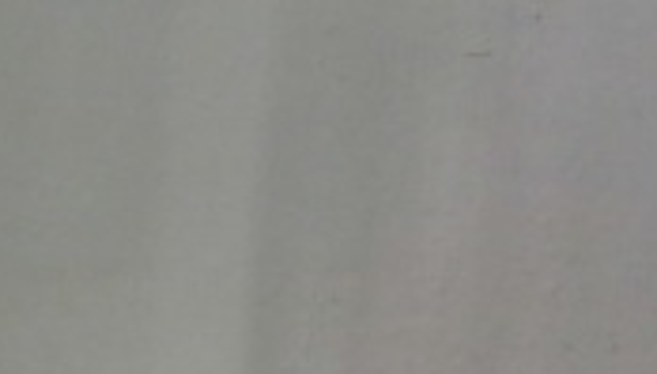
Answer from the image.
What's the range from the camera to the spot at pixel 217,315?
(1) 6.5cm (2) 3.7cm (3) 11.6cm (4) 20.5cm
4
What's the length of the vector from the spot at pixel 651,353 to the spot at pixel 217,315?
(1) 10.8cm (2) 5.0cm (3) 2.3cm
1
What distance is the spot at pixel 315,66 from the camera at?
(1) 19.8cm (2) 34.3cm
1
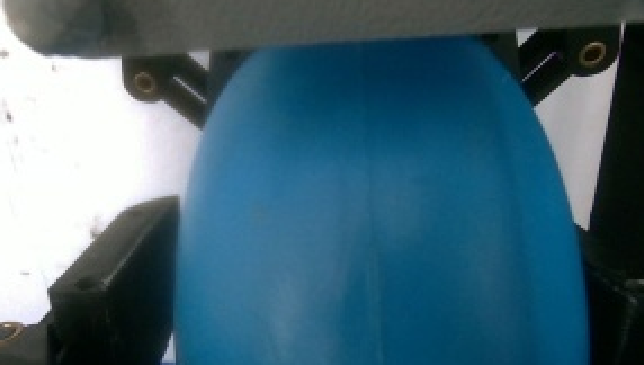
What's the range from the camera to the spot at pixel 424,120?
(1) 9.0cm (2) 12.8cm (3) 18.1cm (4) 6.3cm
4
What's the length of the vector from the spot at pixel 3,59 to the spot at pixel 417,120?
(1) 39.3cm (2) 25.3cm
2
What distance is the spot at pixel 12,77 from the camera at?
(1) 24.2cm (2) 6.4cm (3) 12.5cm (4) 3.3cm
1
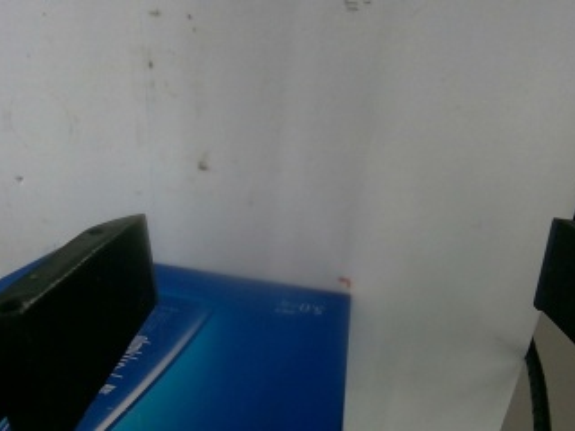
What's the range from the camera to the spot at pixel 561,51?
(1) 43.4cm (2) 22.0cm
2
What's the length of the vector from the spot at pixel 110,218 to the spot at pixel 99,160?
(1) 2.8cm (2) 4.6cm
2
What distance is the spot at pixel 543,329 from the camera at?
(1) 74.5cm (2) 46.5cm (3) 29.0cm
3
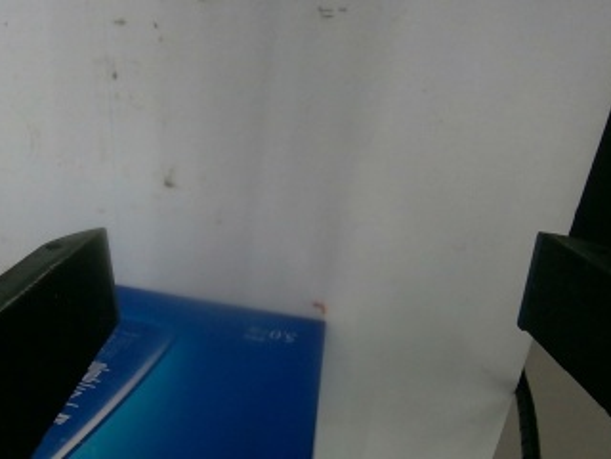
What's the range from the camera to the spot at pixel 65,117?
(1) 12.3cm (2) 5.7cm (3) 2.6cm (4) 26.9cm
4
What's the length of the vector from the spot at pixel 329,259 to the spot at pixel 241,155?
(1) 9.1cm (2) 1.5cm (3) 4.9cm (4) 2.7cm
1
What distance is the spot at pixel 241,155 from the camera at?
(1) 26.7cm (2) 13.6cm
1
